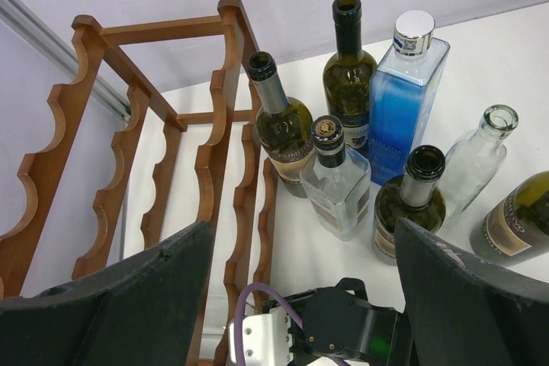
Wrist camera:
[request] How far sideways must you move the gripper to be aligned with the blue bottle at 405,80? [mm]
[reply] From here, 98mm to the right.
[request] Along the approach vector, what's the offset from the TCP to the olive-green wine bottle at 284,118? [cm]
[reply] Around 22.8cm forward.
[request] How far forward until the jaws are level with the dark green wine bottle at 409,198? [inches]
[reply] 3.9in or so.
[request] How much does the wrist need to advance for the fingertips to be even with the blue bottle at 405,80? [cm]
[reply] I'd say 19.6cm.
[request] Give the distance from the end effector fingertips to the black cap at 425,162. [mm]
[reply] Something like 152mm.
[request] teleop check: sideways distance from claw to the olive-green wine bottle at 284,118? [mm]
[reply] 23mm to the left, roughly.
